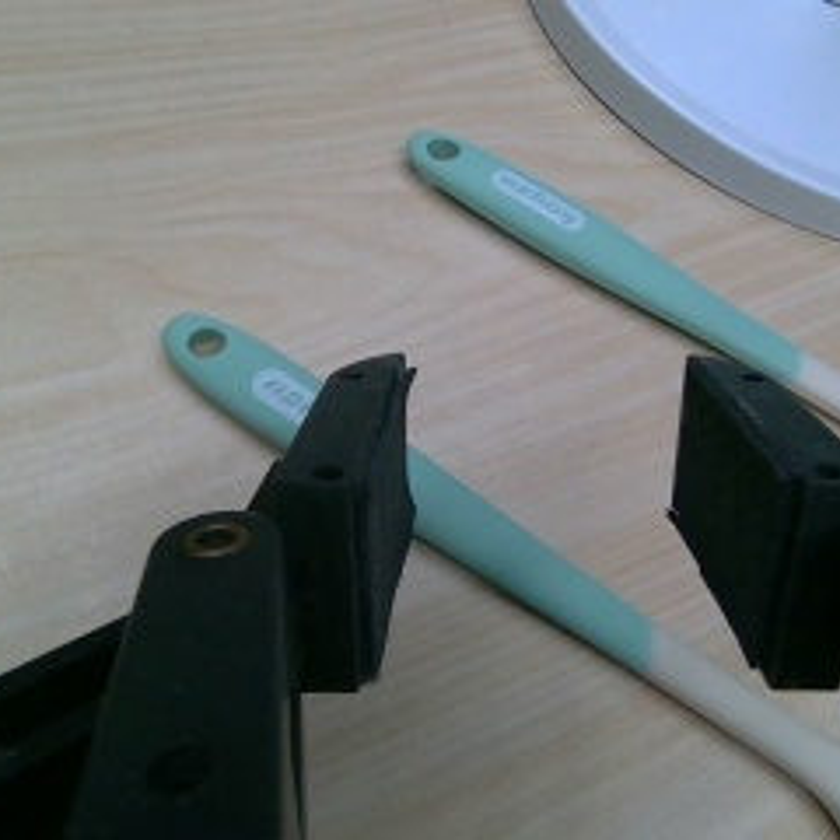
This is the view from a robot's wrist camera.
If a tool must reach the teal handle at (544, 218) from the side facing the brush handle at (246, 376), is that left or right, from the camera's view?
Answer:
Left.
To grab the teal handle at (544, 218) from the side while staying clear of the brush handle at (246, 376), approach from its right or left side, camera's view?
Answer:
Right.
